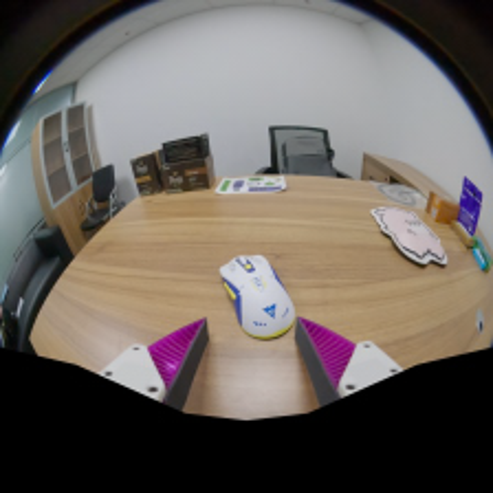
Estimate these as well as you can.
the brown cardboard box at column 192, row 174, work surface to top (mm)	88
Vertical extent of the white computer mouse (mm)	35
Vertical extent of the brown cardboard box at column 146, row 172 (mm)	136
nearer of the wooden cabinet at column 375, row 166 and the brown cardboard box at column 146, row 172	brown cardboard box
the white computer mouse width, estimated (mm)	56
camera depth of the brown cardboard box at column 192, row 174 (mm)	528
